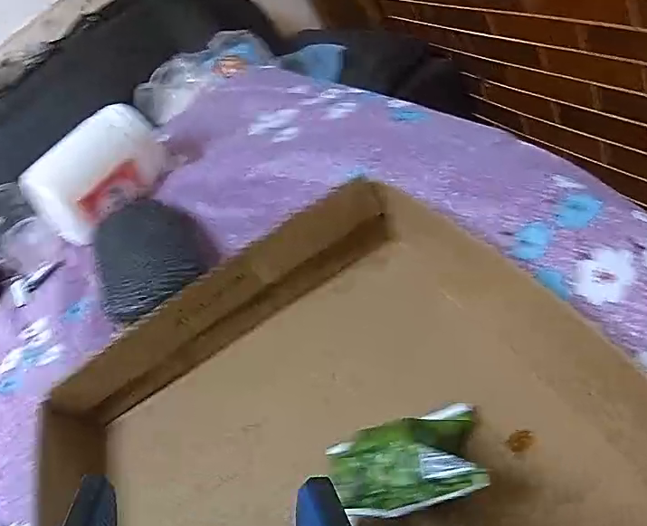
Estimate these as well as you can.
Q1. Estimate the extra distance from the camera to pixel [439, 405] compared with the green packet at [400, 460]. In m, please. Reply in plain English.
A1. 0.053 meters, approximately.

Q2. For pixel [135, 479] and the box at [617, 446], which is farther from the camera? Reply in plain English.
A2. I think pixel [135, 479].

Q3. What distance separates pixel [186, 238] from the camera, in m? Reply in plain English.
A3. It's about 0.337 meters away.

Q4. Need depth of pixel [179, 349] from the camera. In m, please. Reply in plain English.
A4. 0.270 meters from the camera.

